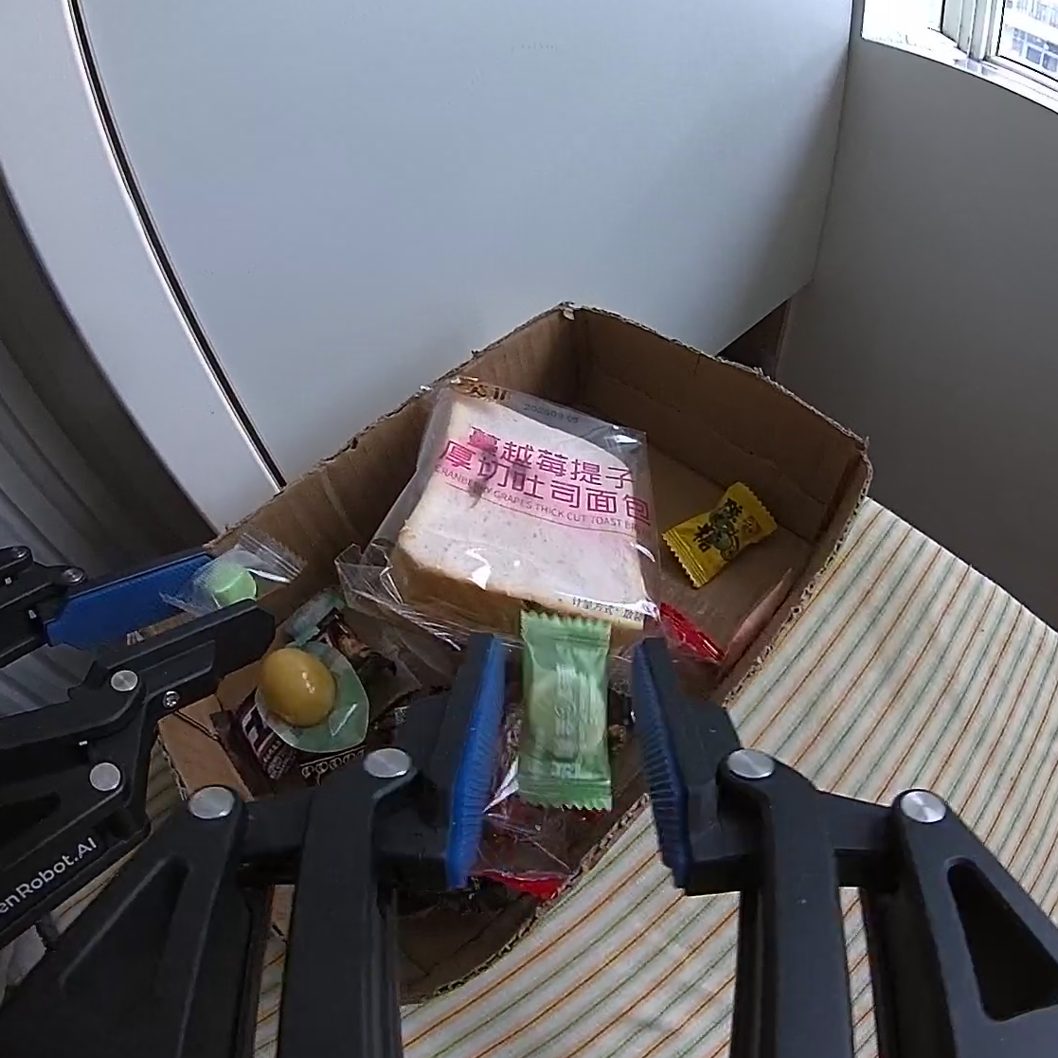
The small yellow candy packet sits 0.242m from the camera.
Checking the yellow jelly cup against the cardboard box, the farther from the camera turns out to be the cardboard box.
Measured across, the green wrapped candy comes to 0.018m.
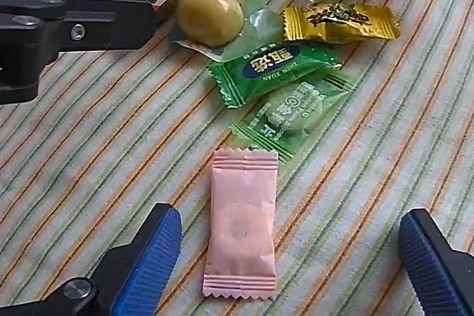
The pink sachet sits 0.118m from the camera.
Measured across, the pink sachet comes to 0.020m.
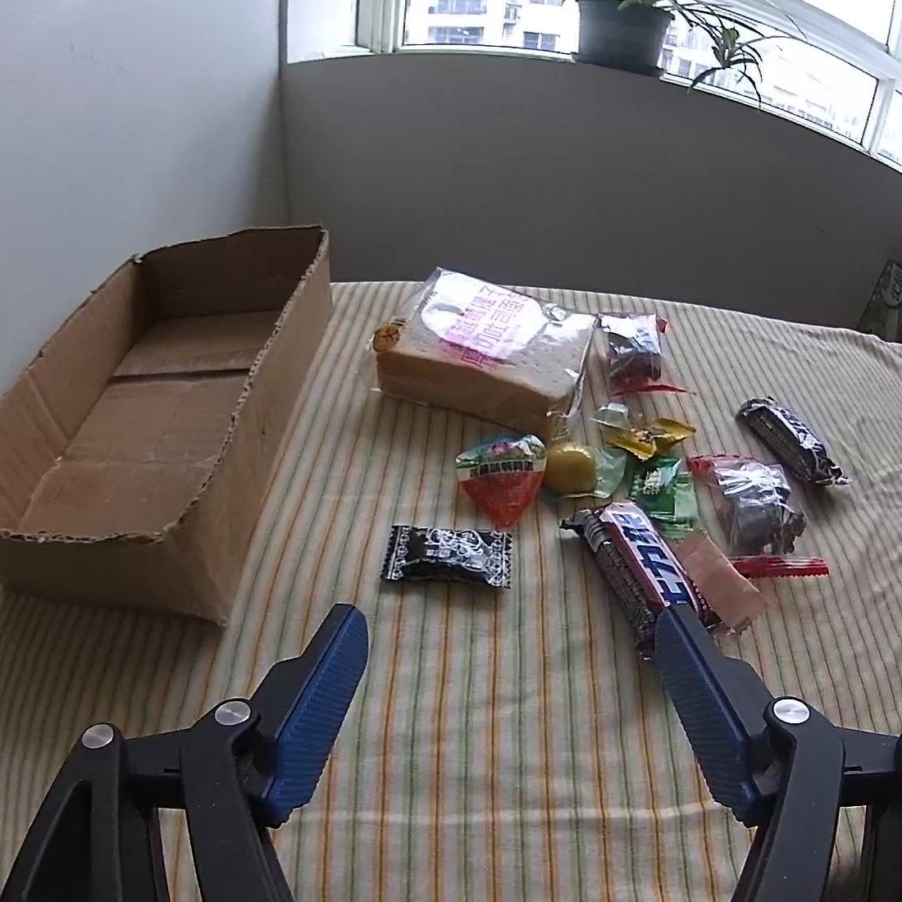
The small black sachet sits 0.196m from the camera.
